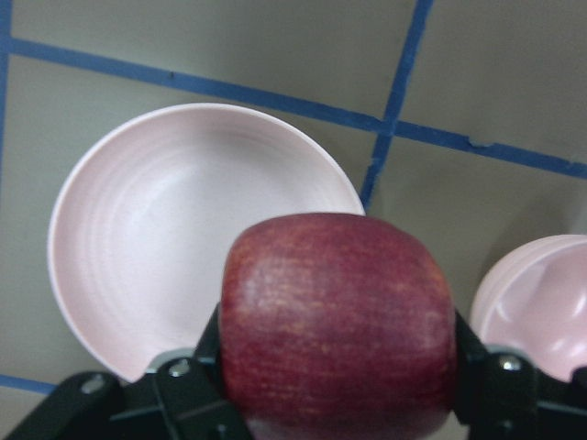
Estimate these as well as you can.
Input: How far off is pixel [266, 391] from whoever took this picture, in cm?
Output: 10.5 centimetres
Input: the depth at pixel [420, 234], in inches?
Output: 11.6 inches
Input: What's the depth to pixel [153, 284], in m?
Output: 0.292 metres
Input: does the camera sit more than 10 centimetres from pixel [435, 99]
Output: yes
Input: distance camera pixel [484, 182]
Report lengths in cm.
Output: 28.6 centimetres
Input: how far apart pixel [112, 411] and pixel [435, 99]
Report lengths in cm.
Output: 24.6 centimetres
